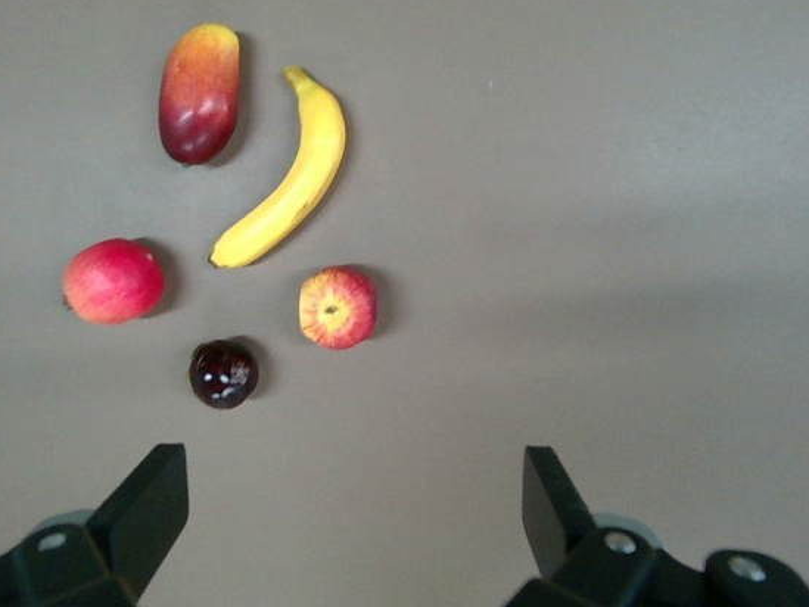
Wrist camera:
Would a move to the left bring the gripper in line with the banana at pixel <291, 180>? Yep.
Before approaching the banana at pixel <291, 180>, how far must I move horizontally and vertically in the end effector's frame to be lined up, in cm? 7.5 centimeters left; 10.1 centimeters up.
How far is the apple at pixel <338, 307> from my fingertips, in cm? 30.5 centimeters.
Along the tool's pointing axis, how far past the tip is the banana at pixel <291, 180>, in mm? 334 millimeters.
